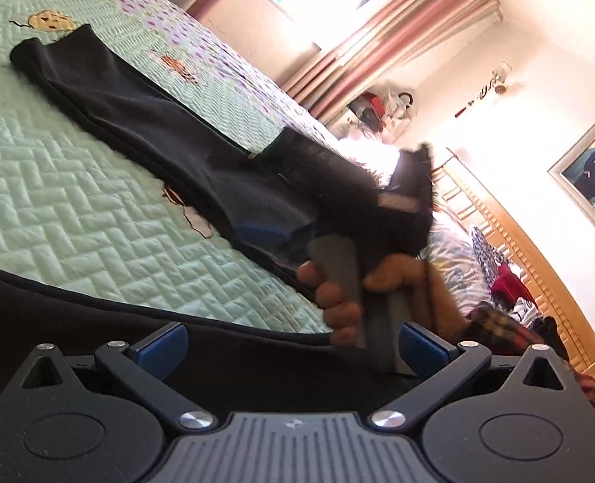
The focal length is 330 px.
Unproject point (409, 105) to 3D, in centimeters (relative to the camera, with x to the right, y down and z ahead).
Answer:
(95.5, -116.2, 252.4)

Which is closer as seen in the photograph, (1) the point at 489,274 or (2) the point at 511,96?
(1) the point at 489,274

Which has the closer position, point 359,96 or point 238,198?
point 238,198

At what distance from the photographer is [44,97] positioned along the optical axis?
20.5cm

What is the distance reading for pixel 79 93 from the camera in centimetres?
23.0

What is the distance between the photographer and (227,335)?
21.0 cm

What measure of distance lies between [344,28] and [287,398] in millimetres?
2549

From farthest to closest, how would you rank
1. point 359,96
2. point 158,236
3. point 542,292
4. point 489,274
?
1. point 359,96
2. point 542,292
3. point 489,274
4. point 158,236

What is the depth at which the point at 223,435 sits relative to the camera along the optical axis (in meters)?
0.053

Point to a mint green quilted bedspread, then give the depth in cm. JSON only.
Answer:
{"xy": [26, 189], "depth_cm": 15.4}

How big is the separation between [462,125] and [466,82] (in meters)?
0.482

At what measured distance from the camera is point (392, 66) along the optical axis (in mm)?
2244

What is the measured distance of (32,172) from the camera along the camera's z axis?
0.164 metres

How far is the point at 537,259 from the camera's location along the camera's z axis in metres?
1.301

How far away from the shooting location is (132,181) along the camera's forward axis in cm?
24.6

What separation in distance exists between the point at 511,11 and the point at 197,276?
10.601 ft

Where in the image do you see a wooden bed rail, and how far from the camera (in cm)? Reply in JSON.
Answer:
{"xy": [529, 260], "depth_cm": 133.2}

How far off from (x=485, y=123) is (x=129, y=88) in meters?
2.302

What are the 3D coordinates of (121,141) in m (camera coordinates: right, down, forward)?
(-0.158, -0.091, 0.256)
